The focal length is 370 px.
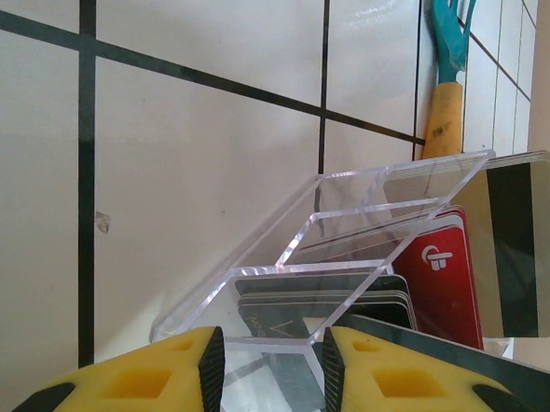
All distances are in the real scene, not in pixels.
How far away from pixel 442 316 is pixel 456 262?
0.019 metres

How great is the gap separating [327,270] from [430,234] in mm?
34

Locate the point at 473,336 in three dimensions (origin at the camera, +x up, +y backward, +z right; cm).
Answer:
(-4.3, -12.1, 6.5)

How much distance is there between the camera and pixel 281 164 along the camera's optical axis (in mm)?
145

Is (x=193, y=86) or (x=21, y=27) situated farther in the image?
(x=193, y=86)

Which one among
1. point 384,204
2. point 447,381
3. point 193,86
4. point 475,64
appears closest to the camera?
point 447,381

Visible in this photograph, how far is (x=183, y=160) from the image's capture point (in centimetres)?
11.2

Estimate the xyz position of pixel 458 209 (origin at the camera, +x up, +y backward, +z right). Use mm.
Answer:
(-1, -114, 56)

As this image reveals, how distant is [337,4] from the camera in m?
0.167

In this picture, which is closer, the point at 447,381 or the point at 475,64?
the point at 447,381

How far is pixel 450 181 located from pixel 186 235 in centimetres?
9.1

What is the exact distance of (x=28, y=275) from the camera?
0.272 ft

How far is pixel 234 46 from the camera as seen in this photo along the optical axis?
0.408 ft

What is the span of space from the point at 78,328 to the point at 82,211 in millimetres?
30

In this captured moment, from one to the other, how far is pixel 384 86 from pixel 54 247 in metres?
0.179

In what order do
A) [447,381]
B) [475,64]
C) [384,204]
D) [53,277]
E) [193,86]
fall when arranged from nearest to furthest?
[447,381], [53,277], [193,86], [384,204], [475,64]

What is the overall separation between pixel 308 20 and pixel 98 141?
0.103 meters

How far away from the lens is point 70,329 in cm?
9.0

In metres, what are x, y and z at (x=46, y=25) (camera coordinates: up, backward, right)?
(0.041, -0.083, -0.052)

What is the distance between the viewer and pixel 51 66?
0.276ft

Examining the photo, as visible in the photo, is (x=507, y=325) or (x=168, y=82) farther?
(x=507, y=325)

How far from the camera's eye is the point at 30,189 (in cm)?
8.2

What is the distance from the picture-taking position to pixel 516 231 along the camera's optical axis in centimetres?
13.1
